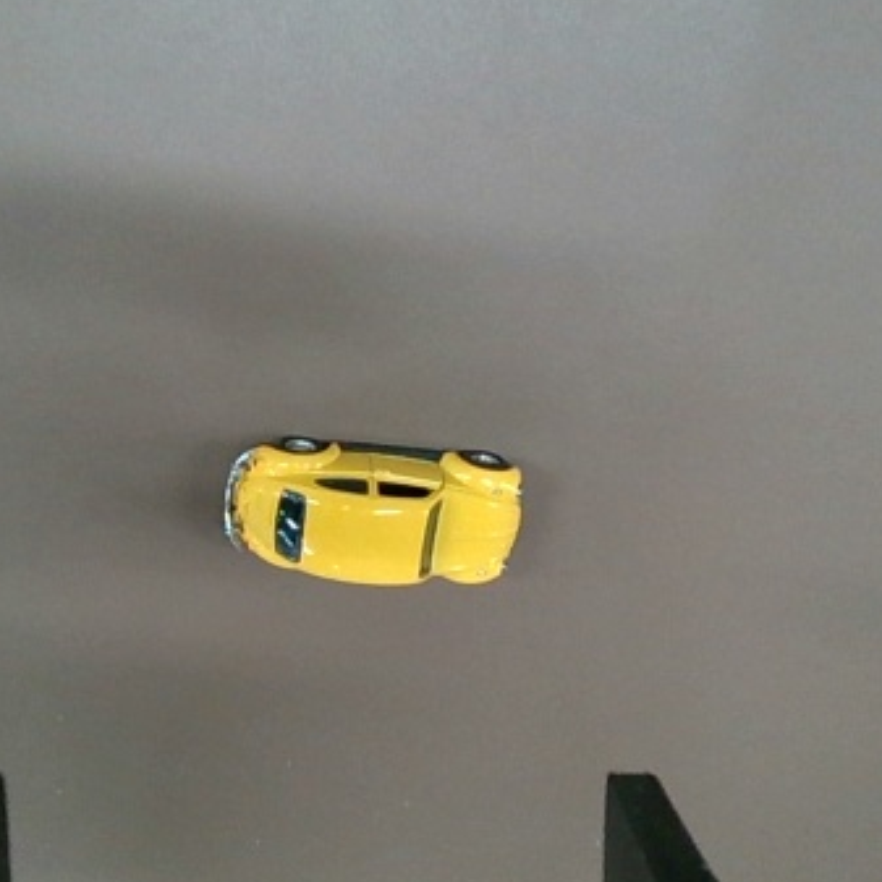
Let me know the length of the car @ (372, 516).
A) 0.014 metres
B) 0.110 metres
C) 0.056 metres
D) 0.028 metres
B
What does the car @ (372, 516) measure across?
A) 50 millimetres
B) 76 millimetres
A
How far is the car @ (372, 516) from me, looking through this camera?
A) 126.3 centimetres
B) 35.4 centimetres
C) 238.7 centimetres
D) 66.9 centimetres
B
